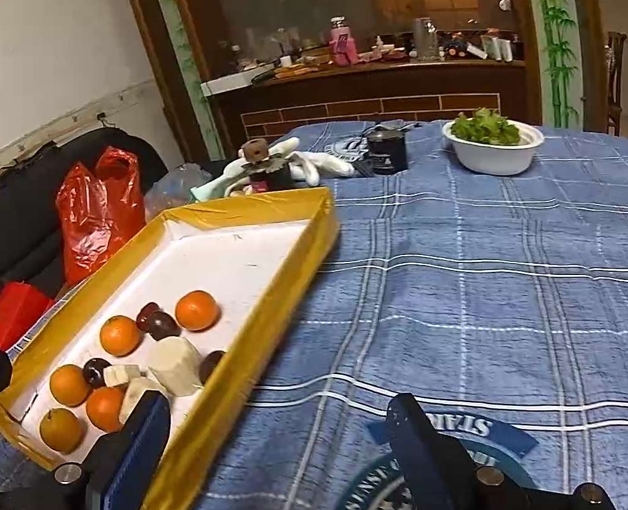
Please report the distance between the lens and the spot at x=506, y=189. (Unit: mm) Leave out the unit.
438
Estimate the distance from the camera to the spot at x=208, y=144. (Unit: mm) Leave out the unit.
1754
For this image, determine the depth of the spot at x=495, y=373. (Unit: mm) Leave out the unit.
224
does the spot at x=362, y=32 sit further than 2800 millimeters away from the lens
Answer yes or no.
no
Between the spot at x=495, y=373 and the spot at x=362, y=32, what's the distance? (Unit: mm) Leave out the unit.
1388
In the actual world, the spot at x=187, y=223 is how far from the spot at x=506, y=189? (Unit: mm) Leave out the unit.
398
The spot at x=187, y=223 is how far from the camera? (Unit: mm) Leave out the unit.
445
